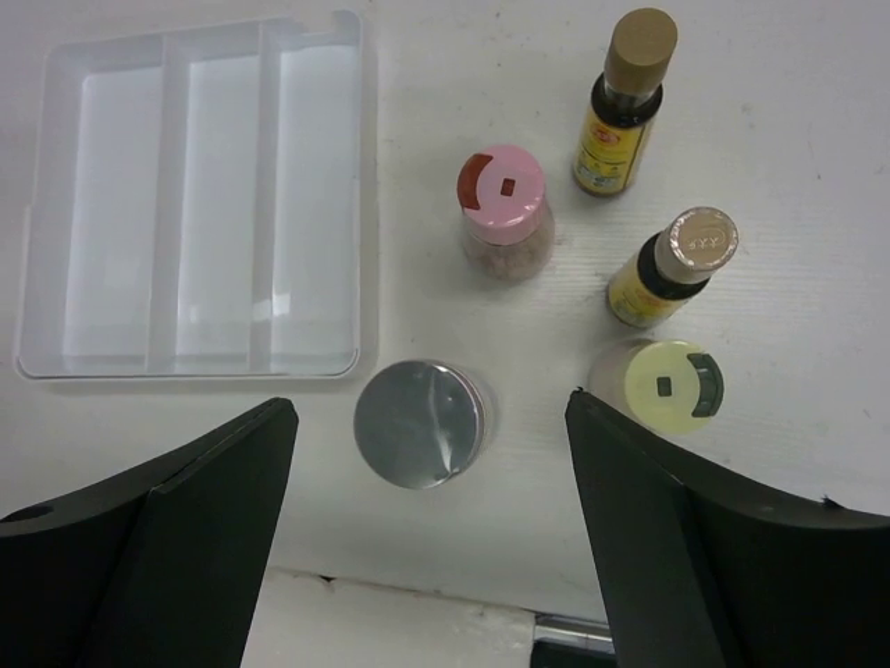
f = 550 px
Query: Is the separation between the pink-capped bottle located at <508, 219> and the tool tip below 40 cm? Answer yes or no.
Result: yes
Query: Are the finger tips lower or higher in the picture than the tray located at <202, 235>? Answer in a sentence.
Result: The finger tips are lower in the picture.
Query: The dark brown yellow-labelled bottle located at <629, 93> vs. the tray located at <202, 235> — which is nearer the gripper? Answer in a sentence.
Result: Of the dark brown yellow-labelled bottle located at <629, 93> and the tray located at <202, 235>, the one with less distance to the fingertips is the dark brown yellow-labelled bottle.
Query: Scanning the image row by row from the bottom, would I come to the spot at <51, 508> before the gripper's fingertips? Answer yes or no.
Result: Yes.
